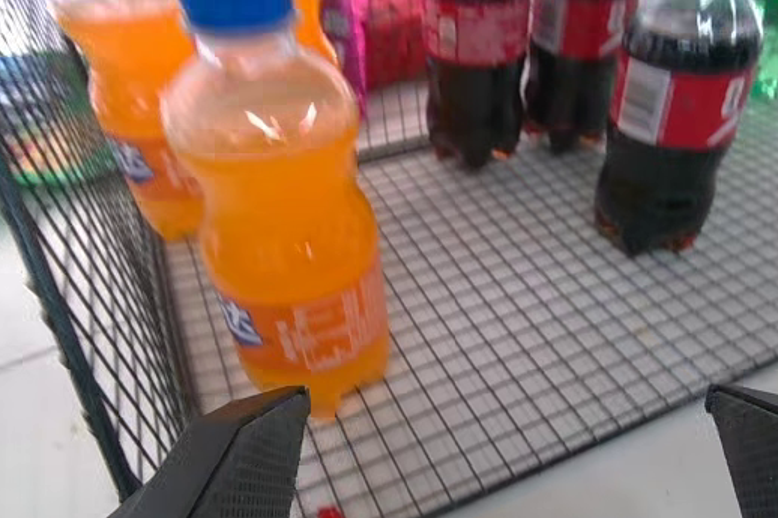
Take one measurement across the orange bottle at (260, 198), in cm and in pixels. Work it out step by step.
True size ≈ 4.9 cm
Endpoints: (206, 214), (354, 171)
Size in the image = √((354 − 206)² + (214 − 171)²) = 154 px
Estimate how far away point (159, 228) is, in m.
0.33
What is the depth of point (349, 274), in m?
0.21
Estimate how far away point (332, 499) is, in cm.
22.3
